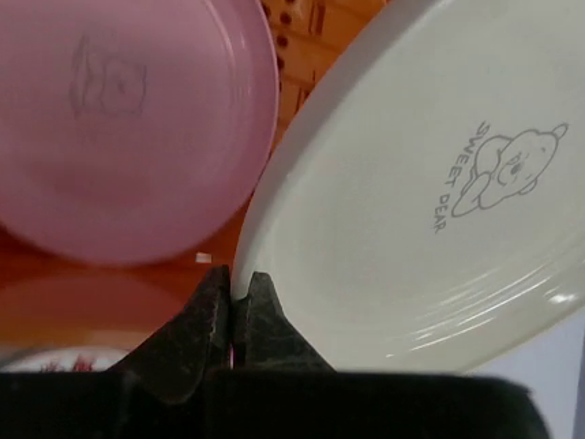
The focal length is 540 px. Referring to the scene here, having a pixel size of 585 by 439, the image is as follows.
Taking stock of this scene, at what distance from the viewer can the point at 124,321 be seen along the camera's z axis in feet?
0.645

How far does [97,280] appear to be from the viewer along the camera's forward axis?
264 mm

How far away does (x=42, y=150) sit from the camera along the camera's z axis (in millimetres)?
274

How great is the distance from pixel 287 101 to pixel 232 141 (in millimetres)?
66

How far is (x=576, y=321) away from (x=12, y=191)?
63.8 centimetres

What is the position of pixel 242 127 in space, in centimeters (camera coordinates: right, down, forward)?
(-3.2, -5.8, 33.5)

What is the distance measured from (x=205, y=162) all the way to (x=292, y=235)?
19.7cm

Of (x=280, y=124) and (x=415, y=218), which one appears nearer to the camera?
(x=415, y=218)

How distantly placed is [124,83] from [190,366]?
0.247 meters

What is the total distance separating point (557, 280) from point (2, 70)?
27.6 centimetres

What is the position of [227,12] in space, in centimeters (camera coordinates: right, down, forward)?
(-3.9, -12.4, 31.9)

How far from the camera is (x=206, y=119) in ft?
1.063

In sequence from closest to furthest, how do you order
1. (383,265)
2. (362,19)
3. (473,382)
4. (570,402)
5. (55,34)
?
(473,382), (383,265), (55,34), (362,19), (570,402)

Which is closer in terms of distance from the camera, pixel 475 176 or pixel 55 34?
pixel 475 176

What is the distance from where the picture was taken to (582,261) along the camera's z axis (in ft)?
0.738

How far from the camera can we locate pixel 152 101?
304 millimetres

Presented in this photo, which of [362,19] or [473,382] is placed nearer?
[473,382]

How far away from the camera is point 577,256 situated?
225 millimetres

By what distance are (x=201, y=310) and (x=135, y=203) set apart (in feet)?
0.683

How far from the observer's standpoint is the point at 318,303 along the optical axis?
6.74 inches

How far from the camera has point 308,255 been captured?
15.1 centimetres

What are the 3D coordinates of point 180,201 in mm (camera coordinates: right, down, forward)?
(-67, -11, 318)

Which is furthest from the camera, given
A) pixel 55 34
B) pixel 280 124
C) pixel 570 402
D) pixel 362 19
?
pixel 570 402
